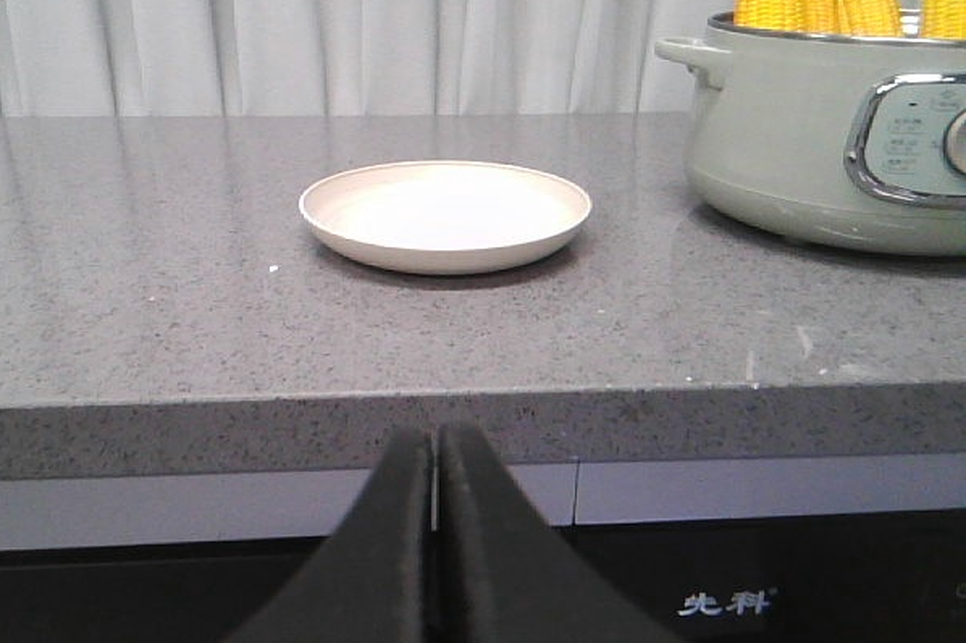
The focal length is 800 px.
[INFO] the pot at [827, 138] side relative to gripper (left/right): right
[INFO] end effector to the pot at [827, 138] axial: 362 mm
